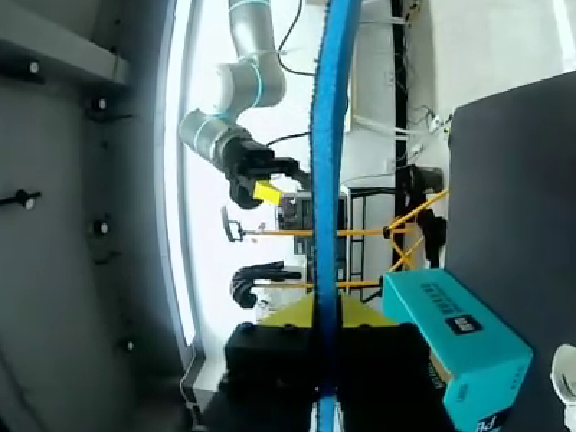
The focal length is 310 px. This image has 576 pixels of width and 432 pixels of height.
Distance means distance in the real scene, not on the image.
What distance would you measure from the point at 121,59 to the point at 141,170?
47.02 inches

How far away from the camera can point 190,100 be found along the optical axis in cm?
302.6

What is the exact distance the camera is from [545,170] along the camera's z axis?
31.8cm

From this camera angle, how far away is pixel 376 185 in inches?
122.80

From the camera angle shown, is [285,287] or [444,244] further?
[285,287]

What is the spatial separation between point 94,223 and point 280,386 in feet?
11.197

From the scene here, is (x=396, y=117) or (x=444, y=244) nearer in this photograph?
(x=444, y=244)

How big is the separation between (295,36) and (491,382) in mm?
3326

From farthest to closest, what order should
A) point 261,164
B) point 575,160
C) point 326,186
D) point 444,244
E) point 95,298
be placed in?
1. point 95,298
2. point 444,244
3. point 261,164
4. point 575,160
5. point 326,186

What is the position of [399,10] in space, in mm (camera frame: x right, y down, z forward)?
(1212, -2322, 2690)

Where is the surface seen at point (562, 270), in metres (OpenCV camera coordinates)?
(0.365, 0.088, 0.282)

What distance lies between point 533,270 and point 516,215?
0.328 ft

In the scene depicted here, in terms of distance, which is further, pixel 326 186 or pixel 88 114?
pixel 88 114

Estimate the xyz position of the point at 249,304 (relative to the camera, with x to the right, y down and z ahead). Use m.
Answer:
(-0.358, 0.805, 2.667)

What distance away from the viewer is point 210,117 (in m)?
0.585

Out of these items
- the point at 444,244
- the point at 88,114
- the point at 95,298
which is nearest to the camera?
the point at 444,244

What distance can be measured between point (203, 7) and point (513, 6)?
3.135m

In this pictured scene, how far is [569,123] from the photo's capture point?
0.829ft

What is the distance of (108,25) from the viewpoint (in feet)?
8.035

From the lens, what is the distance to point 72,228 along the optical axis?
2.412 meters

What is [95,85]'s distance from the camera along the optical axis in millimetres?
2402

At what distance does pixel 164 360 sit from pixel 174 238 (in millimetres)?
1725

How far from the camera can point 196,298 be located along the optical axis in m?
3.585
